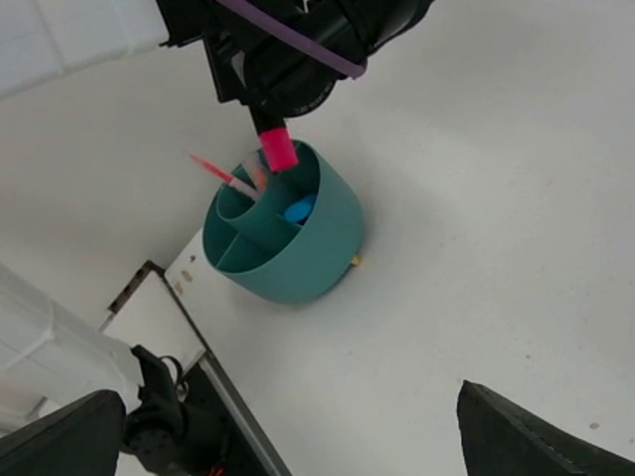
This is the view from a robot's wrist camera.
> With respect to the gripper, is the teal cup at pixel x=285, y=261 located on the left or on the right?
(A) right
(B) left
(B) left
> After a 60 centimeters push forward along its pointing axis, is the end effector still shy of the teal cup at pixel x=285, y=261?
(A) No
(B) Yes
(A) No
